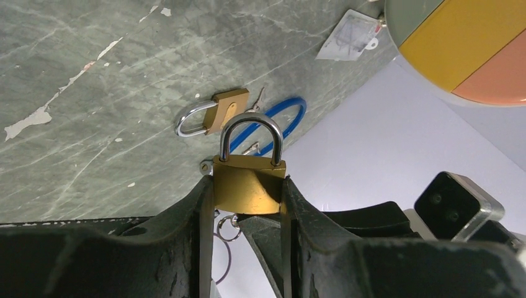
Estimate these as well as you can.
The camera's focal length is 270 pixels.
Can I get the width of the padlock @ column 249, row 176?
3.6 centimeters
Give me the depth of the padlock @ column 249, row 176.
13.2 centimeters
